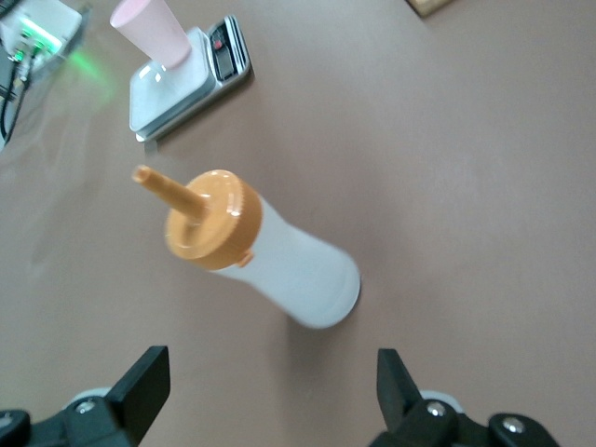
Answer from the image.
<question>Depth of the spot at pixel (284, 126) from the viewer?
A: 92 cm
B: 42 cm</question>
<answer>B: 42 cm</answer>
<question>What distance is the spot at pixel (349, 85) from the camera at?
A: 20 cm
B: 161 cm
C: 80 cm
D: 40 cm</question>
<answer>D: 40 cm</answer>
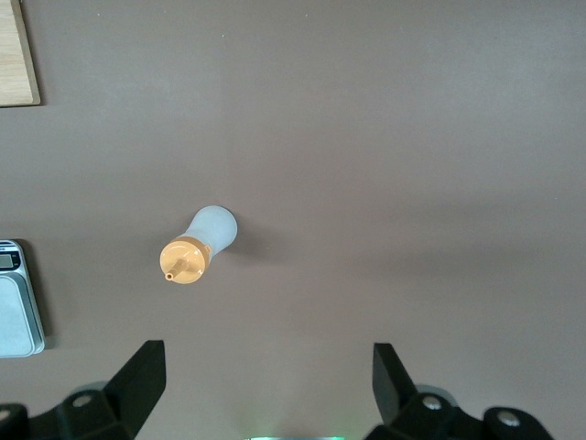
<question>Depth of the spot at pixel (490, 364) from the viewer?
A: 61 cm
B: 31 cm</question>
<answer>A: 61 cm</answer>
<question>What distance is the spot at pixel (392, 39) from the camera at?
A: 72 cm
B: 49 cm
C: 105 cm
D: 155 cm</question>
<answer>B: 49 cm</answer>
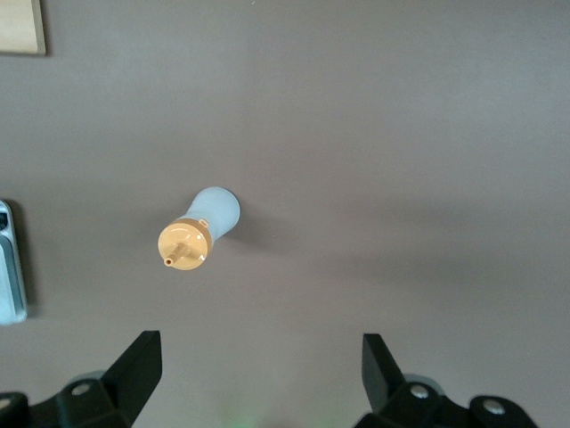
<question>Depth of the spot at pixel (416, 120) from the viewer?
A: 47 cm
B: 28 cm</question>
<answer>A: 47 cm</answer>
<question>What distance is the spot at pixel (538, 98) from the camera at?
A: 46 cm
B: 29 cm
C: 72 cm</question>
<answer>A: 46 cm</answer>
